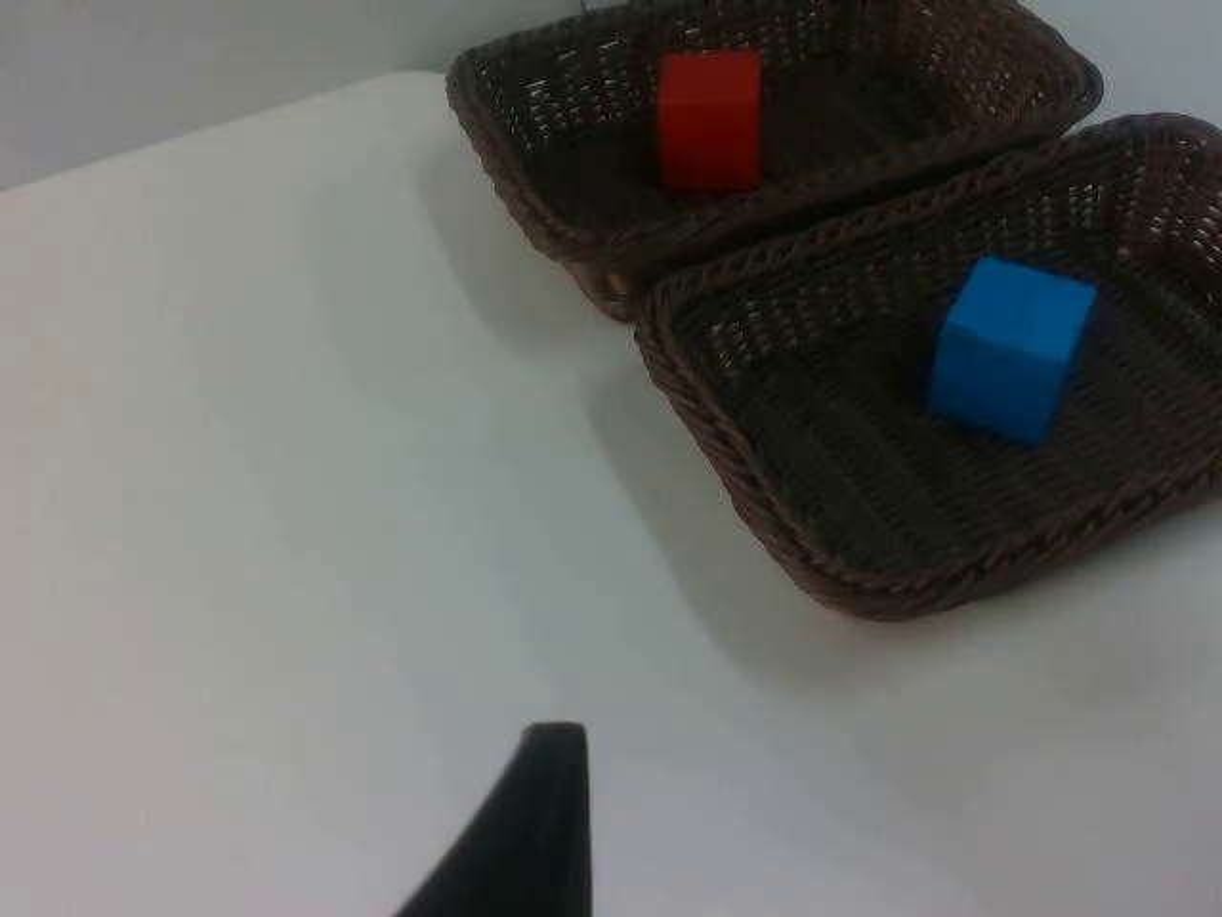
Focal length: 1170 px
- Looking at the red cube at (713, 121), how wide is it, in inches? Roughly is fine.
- Looks like 2 inches.
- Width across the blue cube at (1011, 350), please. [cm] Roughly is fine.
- I'd put it at 5 centimeters.
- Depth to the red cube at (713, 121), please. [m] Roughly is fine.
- Maybe 0.58 meters.
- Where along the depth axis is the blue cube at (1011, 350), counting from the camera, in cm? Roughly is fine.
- Looks like 47 centimeters.
